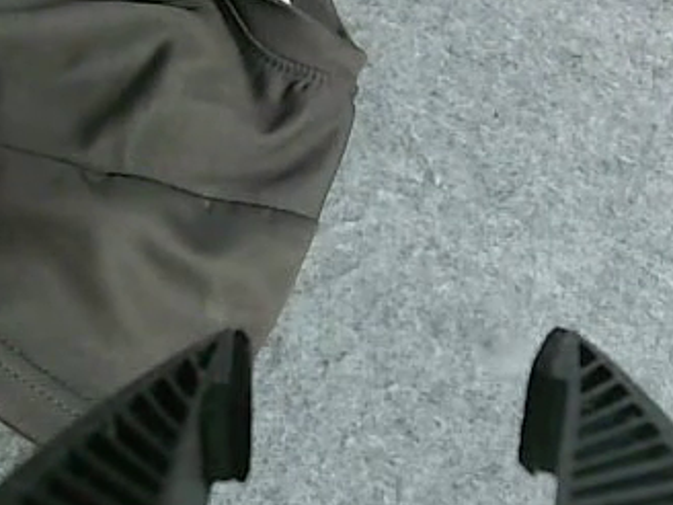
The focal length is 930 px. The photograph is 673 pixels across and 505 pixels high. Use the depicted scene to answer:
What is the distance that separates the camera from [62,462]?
10.0 centimetres

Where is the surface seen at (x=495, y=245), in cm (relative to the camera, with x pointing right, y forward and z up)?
(6.2, 36.5, 0.3)

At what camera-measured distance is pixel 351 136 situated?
35.5cm

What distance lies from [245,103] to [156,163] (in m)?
0.042

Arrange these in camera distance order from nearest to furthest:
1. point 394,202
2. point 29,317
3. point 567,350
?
point 567,350, point 29,317, point 394,202

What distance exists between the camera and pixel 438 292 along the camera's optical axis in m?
0.348

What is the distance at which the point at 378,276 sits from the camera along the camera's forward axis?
33.9 cm

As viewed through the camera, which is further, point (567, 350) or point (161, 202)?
point (161, 202)

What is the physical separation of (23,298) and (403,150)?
15.7 cm

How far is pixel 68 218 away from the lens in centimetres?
27.7

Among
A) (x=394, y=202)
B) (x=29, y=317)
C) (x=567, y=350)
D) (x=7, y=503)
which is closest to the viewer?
(x=7, y=503)

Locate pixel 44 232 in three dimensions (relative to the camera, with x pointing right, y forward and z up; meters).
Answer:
(-0.086, 0.275, 0.006)

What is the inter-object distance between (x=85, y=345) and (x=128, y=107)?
76 mm

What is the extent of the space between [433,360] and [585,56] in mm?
173

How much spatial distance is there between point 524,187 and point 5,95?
205 mm

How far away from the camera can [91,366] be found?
276mm

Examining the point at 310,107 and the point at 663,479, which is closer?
the point at 663,479

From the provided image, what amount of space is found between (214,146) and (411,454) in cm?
12.3

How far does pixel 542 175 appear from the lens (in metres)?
0.387

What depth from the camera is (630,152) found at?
1.349 ft

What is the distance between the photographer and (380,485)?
31.2 cm

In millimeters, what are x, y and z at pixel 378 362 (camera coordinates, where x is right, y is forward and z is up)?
(15, 327, -38)

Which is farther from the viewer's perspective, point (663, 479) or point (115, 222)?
point (115, 222)
